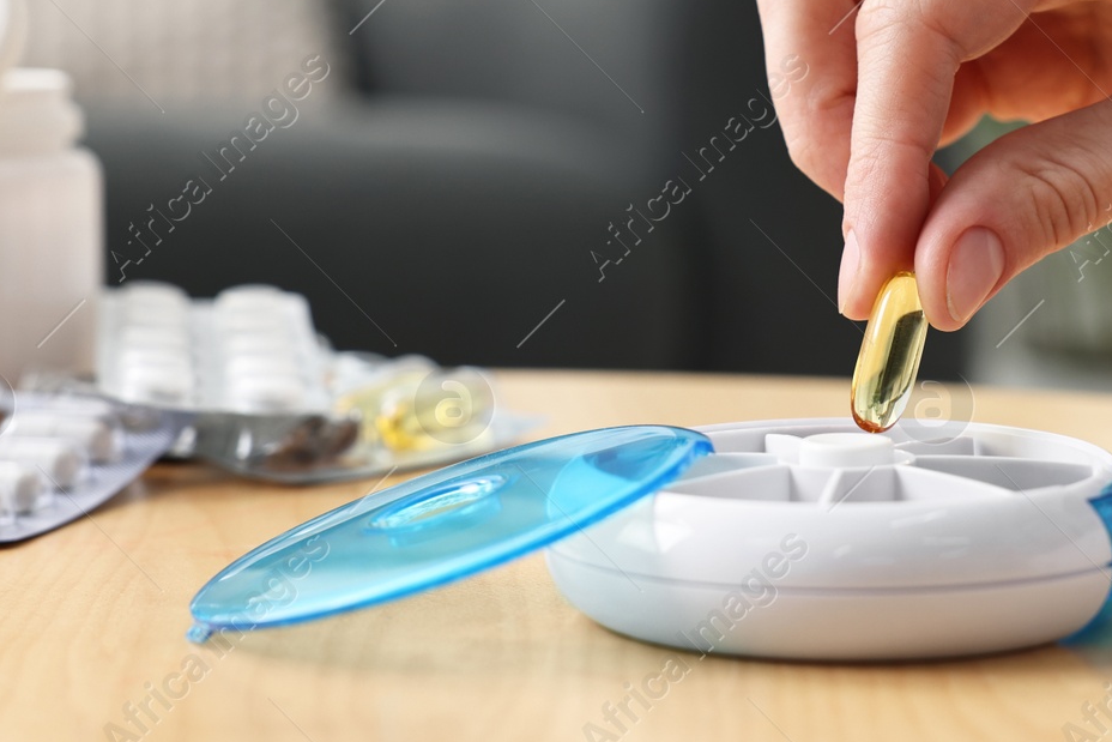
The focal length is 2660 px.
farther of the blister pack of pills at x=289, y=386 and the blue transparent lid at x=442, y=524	the blister pack of pills
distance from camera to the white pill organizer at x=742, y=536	403 mm
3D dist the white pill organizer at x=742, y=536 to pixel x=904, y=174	78 mm
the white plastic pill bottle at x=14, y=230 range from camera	576 mm
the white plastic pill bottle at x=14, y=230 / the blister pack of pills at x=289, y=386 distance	87 mm
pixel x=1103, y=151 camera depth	459 mm
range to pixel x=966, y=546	401 mm
